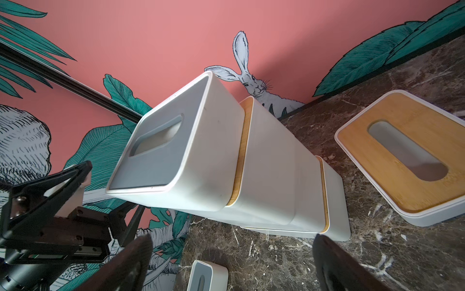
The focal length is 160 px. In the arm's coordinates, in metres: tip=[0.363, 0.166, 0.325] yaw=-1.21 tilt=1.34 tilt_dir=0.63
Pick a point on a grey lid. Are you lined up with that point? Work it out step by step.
Grey lid: pixel (160, 168)
Going straight down, the gripper lands at: (388, 288)
Gap right in the image ≈ -0.056 m
Gap up in the image ≈ 0.064 m
Image right, in the arm's axes = (cos(yaw), sin(yaw)) = (cos(-1.21), sin(-1.21)) = (0.353, -0.936)
Image up, in the arm's axes = (-sin(yaw), cos(yaw)) = (0.936, 0.353)
Move = gap right × image right + gap up × image up = -0.056 × (0.353, -0.936) + 0.064 × (0.936, 0.353) = (0.040, 0.075) m
Target = tip + move = (0.363, 0.166) + (0.040, 0.075) = (0.403, 0.241) m
Distance to move = √(0.040² + 0.075²) = 0.085 m
Lined up (within 0.02 m)? 0.085 ≥ 0.02, so no
